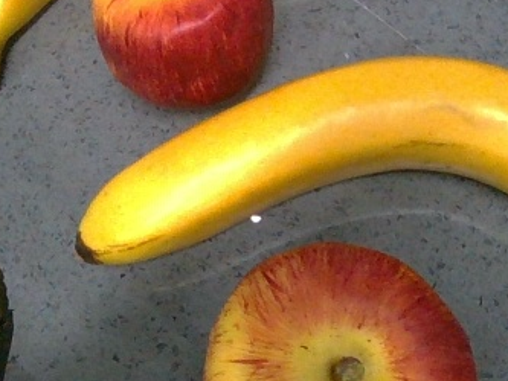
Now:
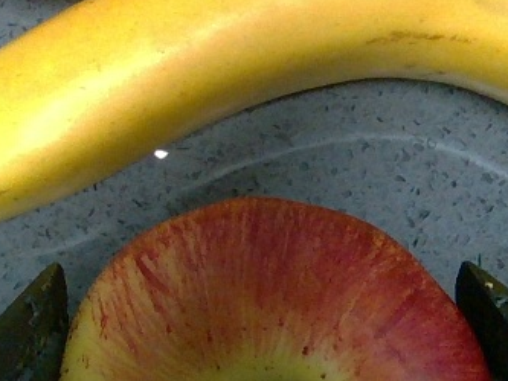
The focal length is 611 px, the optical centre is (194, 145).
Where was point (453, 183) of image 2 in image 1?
[463, 245]
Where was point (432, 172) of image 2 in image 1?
[447, 237]
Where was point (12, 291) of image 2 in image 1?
[155, 307]
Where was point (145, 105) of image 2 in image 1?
[250, 185]
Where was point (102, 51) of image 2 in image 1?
[224, 150]
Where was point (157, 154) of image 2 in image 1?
[253, 219]
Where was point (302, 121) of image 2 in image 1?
[355, 198]
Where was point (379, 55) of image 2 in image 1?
[404, 155]
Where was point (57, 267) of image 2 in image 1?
on the gripper
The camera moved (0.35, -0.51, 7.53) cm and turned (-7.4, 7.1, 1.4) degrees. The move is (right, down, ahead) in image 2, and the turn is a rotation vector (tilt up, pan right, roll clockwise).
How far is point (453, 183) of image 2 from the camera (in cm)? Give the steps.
Match in image 1: (463, 245)
Lens distortion: small
Without the rotation = (463, 245) rotated by (7.4, -7.1, -1.4) degrees = (376, 157)
Parallax in x = 376 - 453 = -77 px
Pixels from centre = 376 - 194 = 182 px
Depth = (focal length × move right - pixels from centre × move ahead) / parallax = (611 × 0.35 - 182 × 7.53) / (-77) = (213.85 - 1370.46) / (-77) = -1156.61 / (-77) = 15.0 cm
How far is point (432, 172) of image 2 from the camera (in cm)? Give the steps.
Match in image 1: (447, 237)
Lens distortion: small
Without the rotation = (447, 237) rotated by (7.4, -7.1, -1.4) degrees = (361, 150)
Parallax in x = 361 - 432 = -71 px
Pixels from centre = 361 - 194 = 167 px
Depth = (focal length × move right - pixels from centre × move ahead) / parallax = (611 × 0.35 - 167 × 7.53) / (-71) = (213.85 - 1257.51) / (-71) = -1043.66 / (-71) = 14.7 cm
